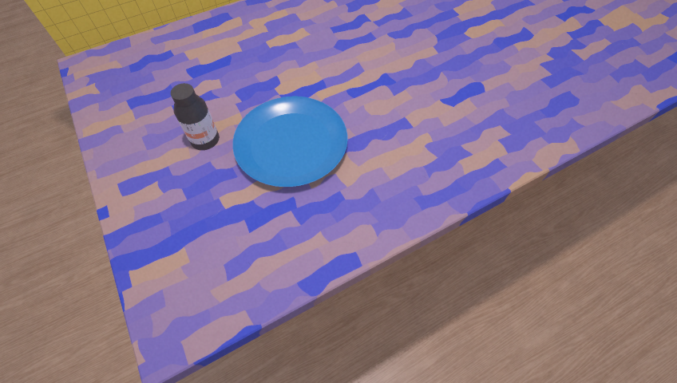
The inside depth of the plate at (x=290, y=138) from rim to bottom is 0.5 inches.
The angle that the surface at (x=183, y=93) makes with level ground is 1 degree.
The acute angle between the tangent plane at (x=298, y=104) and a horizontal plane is 26 degrees.
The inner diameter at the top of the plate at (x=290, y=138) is 6.6 inches.
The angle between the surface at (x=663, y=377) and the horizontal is 0 degrees.
